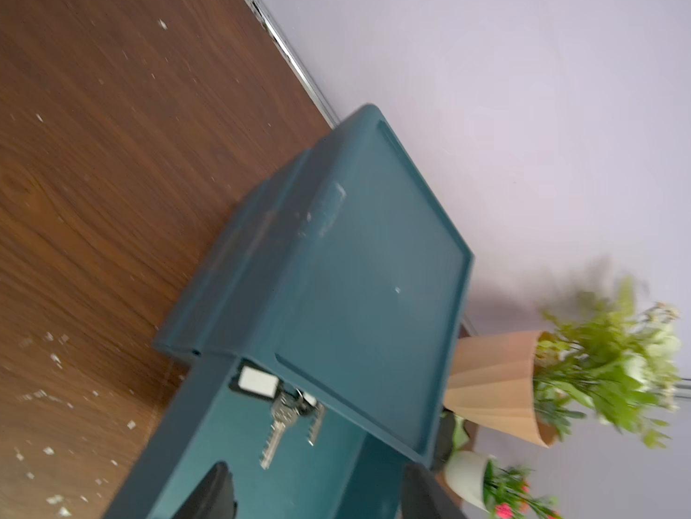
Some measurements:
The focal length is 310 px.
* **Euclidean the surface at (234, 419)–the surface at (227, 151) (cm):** 32.2
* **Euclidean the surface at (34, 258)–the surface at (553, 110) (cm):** 58.9
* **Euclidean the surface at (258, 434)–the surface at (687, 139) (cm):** 53.9
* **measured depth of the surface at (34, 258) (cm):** 25.7
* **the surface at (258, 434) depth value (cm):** 22.5
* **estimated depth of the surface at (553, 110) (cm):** 43.7
